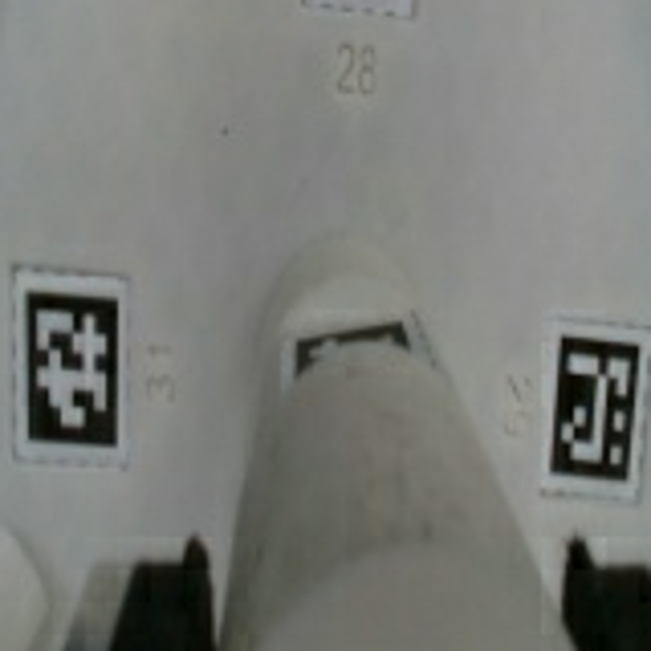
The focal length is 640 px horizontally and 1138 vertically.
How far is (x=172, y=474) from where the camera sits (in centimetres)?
15.5

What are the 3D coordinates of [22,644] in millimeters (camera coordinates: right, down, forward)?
(-69, 41, 154)

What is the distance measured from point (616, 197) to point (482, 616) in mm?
105

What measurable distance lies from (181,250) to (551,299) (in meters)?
0.087

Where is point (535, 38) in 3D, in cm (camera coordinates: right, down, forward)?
(4.8, -3.7, 14.3)

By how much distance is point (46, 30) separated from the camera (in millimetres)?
140

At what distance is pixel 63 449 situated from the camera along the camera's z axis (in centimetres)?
15.3

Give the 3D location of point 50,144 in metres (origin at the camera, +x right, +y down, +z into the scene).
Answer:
(-0.060, -0.022, 0.143)

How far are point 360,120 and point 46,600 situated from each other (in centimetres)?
9.8

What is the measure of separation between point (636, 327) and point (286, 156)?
0.087 meters

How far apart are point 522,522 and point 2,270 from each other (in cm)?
12.6

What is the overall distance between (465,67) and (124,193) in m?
0.079

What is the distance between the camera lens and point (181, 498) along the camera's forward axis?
0.156 metres

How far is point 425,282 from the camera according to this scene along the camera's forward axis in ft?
0.492

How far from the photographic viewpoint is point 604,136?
0.146 metres

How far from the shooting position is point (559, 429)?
155 mm

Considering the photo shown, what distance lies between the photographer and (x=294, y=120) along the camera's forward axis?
0.144 meters

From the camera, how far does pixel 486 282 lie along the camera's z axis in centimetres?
15.0
